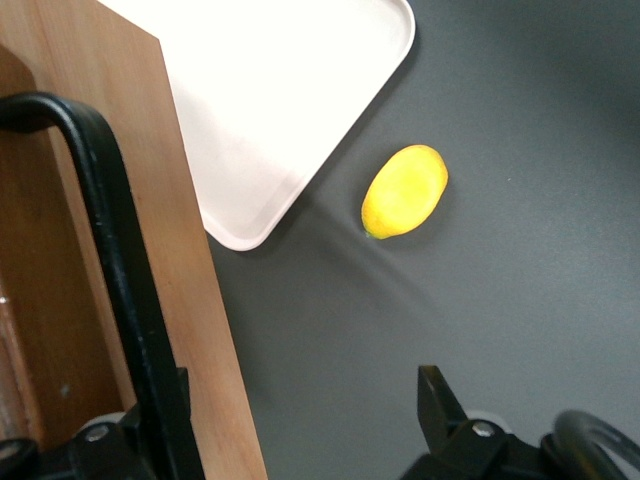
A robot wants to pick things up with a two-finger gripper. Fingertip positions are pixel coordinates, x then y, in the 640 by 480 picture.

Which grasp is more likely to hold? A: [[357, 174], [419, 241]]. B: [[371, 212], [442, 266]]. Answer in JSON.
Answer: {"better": "A", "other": "finger_hits_object"}

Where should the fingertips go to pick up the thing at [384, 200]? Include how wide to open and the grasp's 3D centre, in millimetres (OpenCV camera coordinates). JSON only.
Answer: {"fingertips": [[366, 171], [441, 215]], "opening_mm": 75, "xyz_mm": [69, -41, 337]}

